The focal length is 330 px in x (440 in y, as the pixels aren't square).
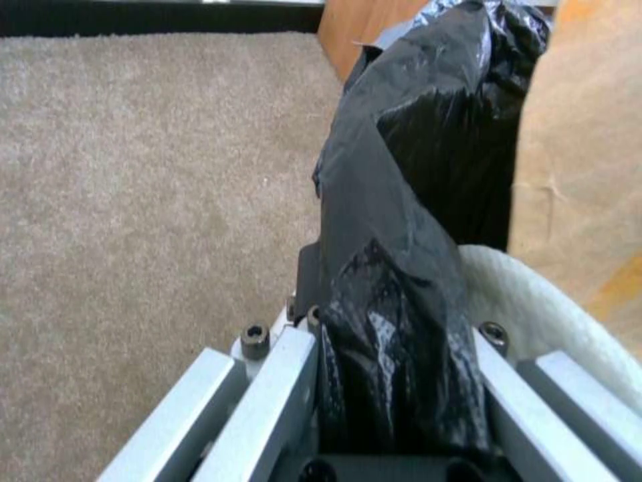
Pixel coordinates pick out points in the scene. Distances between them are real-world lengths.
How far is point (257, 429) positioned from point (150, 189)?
478 mm

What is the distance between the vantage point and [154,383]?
38.0 cm

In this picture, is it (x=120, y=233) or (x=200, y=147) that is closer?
(x=120, y=233)

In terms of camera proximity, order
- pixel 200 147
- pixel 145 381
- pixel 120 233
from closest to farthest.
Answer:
pixel 145 381 → pixel 120 233 → pixel 200 147

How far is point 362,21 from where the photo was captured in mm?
676

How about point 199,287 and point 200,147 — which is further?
point 200,147

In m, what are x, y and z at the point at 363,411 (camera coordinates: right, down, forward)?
(0.011, 0.032, 0.081)

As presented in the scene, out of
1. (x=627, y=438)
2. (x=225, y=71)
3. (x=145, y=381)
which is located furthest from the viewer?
(x=225, y=71)

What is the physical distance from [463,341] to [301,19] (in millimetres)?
791

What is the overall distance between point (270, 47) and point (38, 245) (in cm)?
50.9

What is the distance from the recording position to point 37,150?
43.3 cm

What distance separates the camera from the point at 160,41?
1.938 ft

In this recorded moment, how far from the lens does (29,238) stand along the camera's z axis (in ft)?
1.274

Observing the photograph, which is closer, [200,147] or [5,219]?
[5,219]

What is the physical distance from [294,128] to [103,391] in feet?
1.467

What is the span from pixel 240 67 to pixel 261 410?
2.168 feet

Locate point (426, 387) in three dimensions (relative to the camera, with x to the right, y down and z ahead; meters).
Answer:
(0.025, 0.026, 0.076)

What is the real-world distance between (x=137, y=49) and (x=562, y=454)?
0.683 meters

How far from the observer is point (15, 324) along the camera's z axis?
0.350 meters

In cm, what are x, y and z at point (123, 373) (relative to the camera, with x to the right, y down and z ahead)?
(-22.6, 11.5, 37.1)

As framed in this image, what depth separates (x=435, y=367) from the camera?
0.075 m

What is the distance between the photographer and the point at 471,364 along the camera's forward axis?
72 millimetres

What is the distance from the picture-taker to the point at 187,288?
43.8cm
